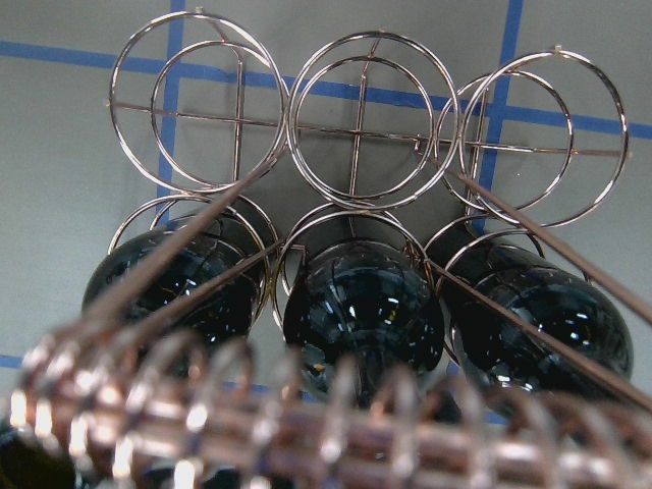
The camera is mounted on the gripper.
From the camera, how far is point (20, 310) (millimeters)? Roughly 366 mm from the viewpoint.
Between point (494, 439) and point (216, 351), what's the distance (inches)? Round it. Roughly 5 in.
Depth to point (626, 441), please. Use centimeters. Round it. Roughly 12 cm.
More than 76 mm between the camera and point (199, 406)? Yes
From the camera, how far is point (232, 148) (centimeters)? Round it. Point (232, 148) sits about 35 cm away.
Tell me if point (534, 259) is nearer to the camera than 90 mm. No
